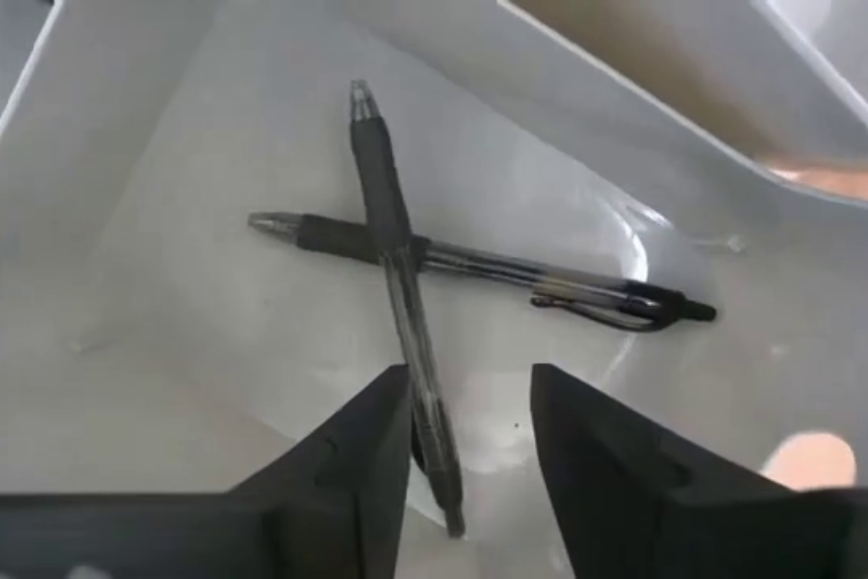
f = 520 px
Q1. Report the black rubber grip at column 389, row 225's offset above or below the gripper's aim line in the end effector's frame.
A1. up: 0.9 in

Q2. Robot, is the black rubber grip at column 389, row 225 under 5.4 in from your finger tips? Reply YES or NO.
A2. YES

